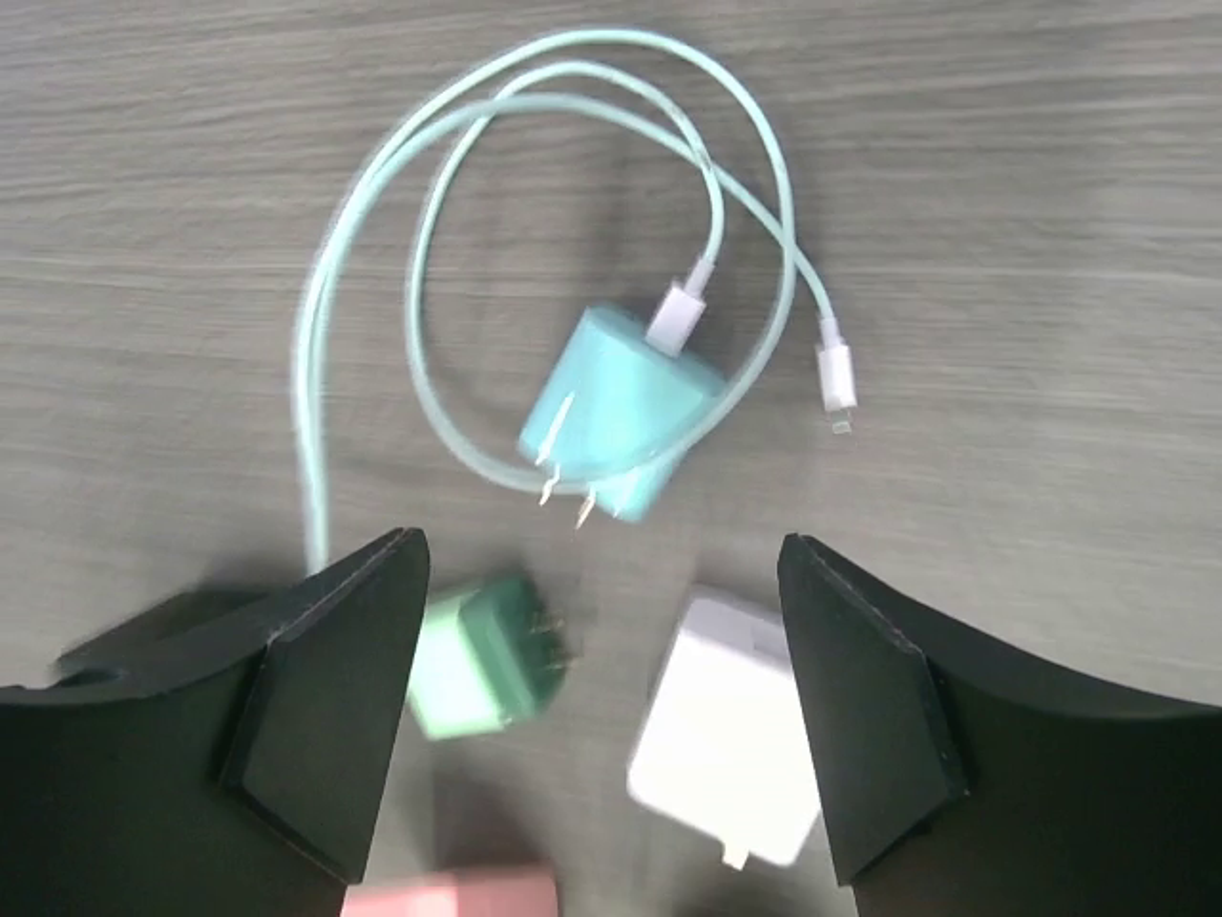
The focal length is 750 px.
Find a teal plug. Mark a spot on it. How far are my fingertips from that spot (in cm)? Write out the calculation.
Where the fingertips would meet: pixel (599, 548), depth ≈ 14.9 cm
Teal plug: pixel (617, 396), depth ≈ 18.8 cm
Ahead = object depth − fingertip depth = 18.8 − 14.9 = 3.9 cm
Right of the fingertips ≈ 0.4 cm
Down from the fingertips ≈ -3.3 cm
Distance = √(ahead² + right² + down²) = √(3.9² + 0.4² + (-3.3)²) = 5.1 cm
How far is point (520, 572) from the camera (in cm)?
24.1
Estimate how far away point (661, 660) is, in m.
0.236
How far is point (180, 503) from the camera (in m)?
0.274
